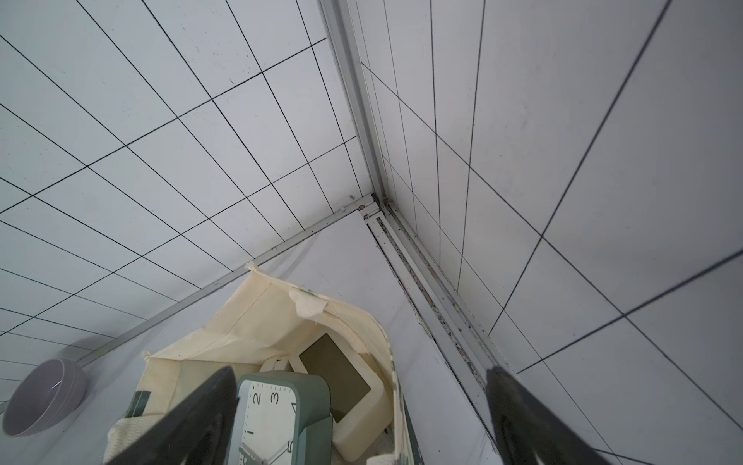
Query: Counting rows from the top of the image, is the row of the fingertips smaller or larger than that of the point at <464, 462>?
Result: The row number is smaller for the fingertips.
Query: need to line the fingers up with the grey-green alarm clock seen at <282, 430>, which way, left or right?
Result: Left for the grey-green alarm clock seen at <282, 430>.
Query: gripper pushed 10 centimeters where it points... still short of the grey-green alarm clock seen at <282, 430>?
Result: No.
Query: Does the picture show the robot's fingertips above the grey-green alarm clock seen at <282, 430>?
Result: Yes.
